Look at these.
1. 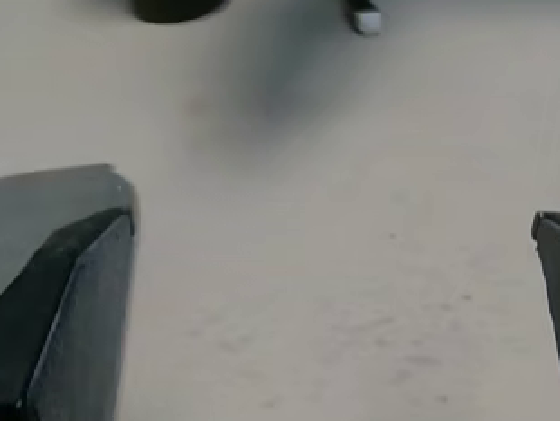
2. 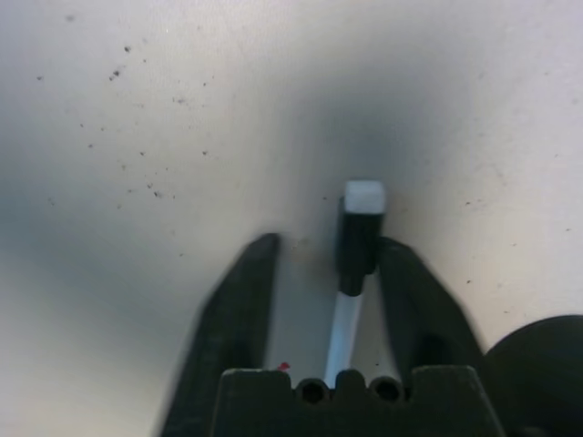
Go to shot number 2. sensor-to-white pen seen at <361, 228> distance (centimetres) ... 11
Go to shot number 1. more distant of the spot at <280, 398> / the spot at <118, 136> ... spot at <118, 136>
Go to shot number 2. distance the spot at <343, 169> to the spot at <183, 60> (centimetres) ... 5
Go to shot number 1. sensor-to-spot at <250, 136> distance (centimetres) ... 30
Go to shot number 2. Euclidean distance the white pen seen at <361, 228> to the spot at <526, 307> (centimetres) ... 8
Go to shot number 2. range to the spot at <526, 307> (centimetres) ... 14
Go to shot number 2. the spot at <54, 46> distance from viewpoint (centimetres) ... 9
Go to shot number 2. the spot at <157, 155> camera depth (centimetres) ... 11
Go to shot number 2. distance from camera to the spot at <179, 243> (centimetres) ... 12
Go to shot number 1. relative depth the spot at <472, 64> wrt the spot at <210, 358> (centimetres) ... 11
